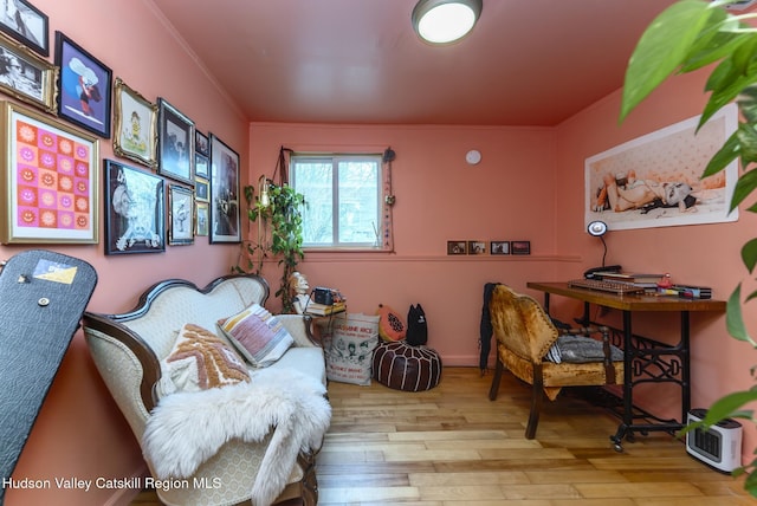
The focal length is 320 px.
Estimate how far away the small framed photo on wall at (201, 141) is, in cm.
218.6
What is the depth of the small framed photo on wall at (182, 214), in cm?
191.8
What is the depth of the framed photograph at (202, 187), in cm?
219.7
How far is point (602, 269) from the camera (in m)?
2.472
